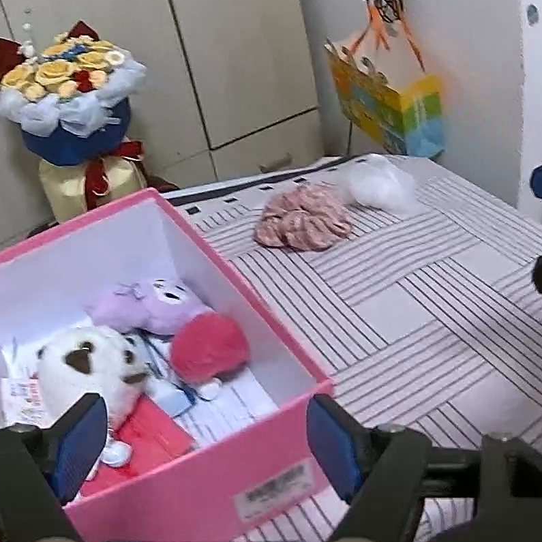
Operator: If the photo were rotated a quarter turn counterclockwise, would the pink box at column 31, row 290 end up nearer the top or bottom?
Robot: bottom
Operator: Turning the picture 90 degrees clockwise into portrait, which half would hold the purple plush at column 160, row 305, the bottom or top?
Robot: top
